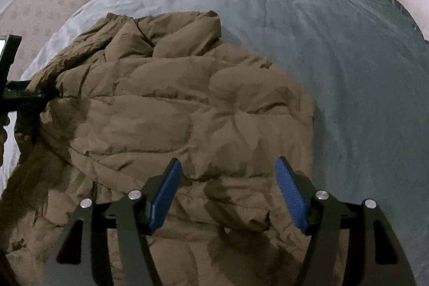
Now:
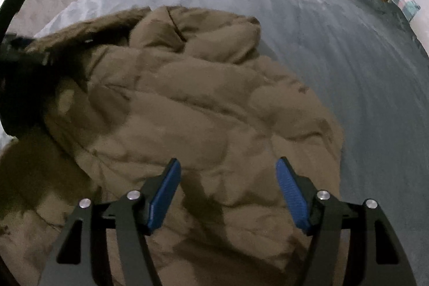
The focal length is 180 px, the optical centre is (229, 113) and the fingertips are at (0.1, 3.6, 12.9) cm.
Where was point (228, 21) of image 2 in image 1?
[190, 19]
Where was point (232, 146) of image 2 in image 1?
[195, 126]
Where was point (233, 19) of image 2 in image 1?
[195, 17]
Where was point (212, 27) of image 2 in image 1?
[176, 29]
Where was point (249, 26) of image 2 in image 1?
[207, 19]
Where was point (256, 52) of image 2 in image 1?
[218, 41]
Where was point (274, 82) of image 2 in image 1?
[234, 64]
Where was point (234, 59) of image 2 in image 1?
[196, 51]
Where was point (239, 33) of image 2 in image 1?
[198, 28]
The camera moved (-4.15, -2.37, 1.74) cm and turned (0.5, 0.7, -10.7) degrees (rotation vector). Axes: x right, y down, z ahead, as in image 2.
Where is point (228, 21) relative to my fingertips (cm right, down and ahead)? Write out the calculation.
In image 1: (190, 19)
Lens distortion: too large to triangulate
Depth ≈ 27.0 cm
Right of the camera ≈ -0.1 cm
Down from the camera ≈ -15.4 cm
From the fingertips = (right, down, depth) − fingertips = (-0.1, -15.4, 27.0) − (0.1, 3.6, 12.9) = (-0.2, -19.0, 14.1) cm
Would the fingertips close on that exact spot? no
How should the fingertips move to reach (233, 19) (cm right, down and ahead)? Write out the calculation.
In image 1: (195, 17)
Lens distortion: too large to triangulate
Depth ≈ 27.0 cm
Right of the camera ≈ 0.8 cm
Down from the camera ≈ -15.6 cm
From the fingertips = (right, down, depth) − fingertips = (0.8, -15.6, 27.0) − (0.1, 3.6, 12.9) = (0.7, -19.2, 14.1) cm
Would the fingertips close on that exact spot? no
